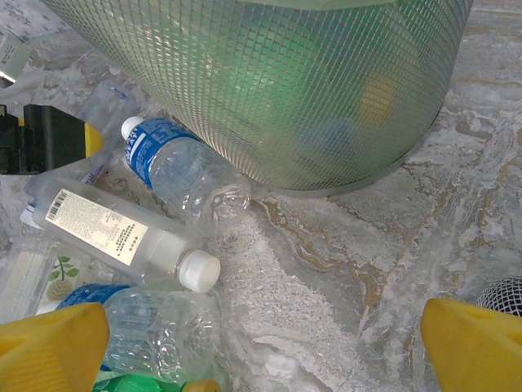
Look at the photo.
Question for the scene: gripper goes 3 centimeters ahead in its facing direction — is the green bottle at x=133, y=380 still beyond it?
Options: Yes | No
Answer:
Yes
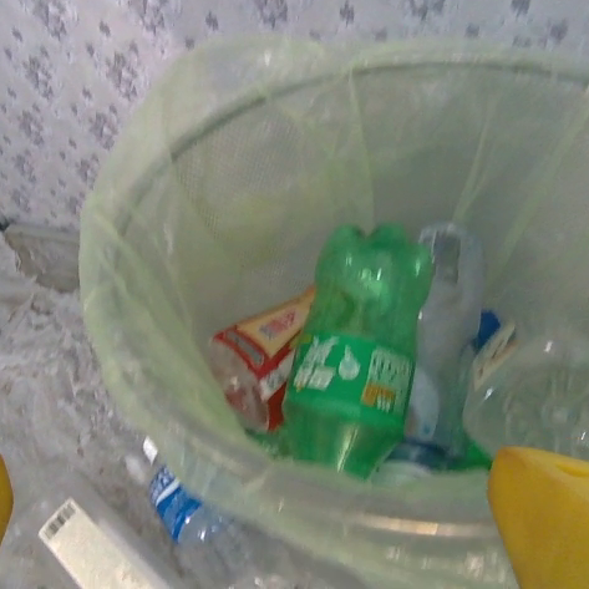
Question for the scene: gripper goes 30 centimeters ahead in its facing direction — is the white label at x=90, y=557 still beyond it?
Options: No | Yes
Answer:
No
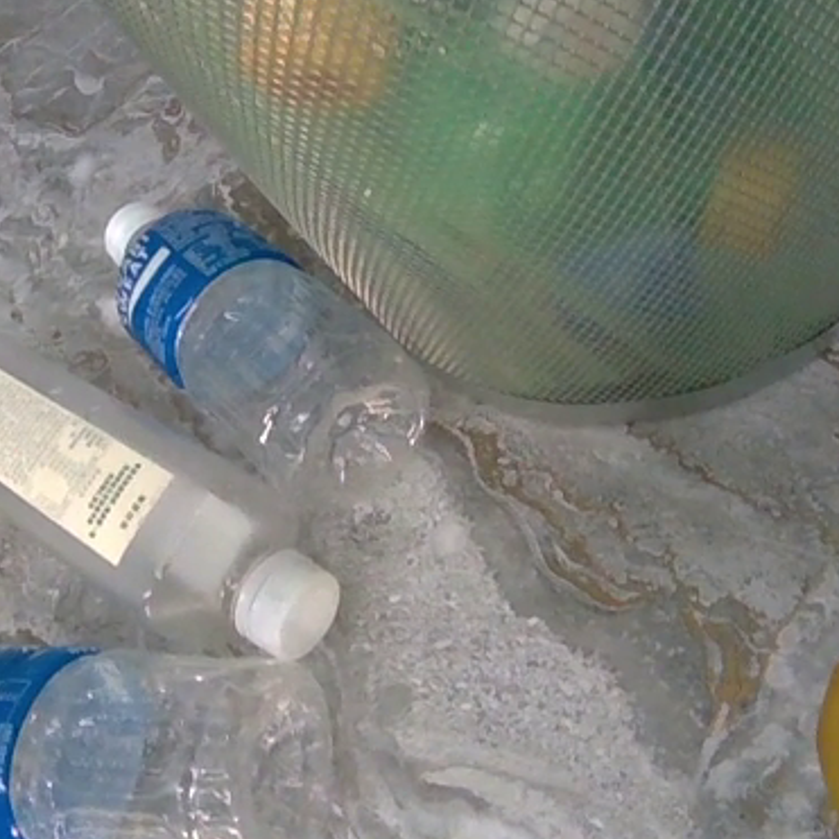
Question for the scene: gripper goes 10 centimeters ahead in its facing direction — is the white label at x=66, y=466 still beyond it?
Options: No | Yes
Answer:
Yes
